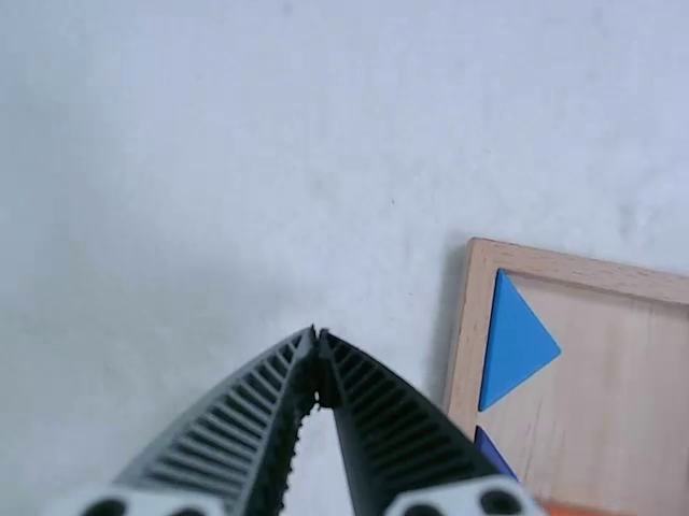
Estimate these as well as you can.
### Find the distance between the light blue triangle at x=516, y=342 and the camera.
153 millimeters

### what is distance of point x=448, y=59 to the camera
170 millimeters

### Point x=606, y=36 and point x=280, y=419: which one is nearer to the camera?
point x=280, y=419

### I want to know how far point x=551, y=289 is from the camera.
158 millimeters

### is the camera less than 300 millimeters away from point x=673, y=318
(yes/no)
yes

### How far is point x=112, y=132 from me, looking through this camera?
166 millimeters

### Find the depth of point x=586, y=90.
169 millimeters

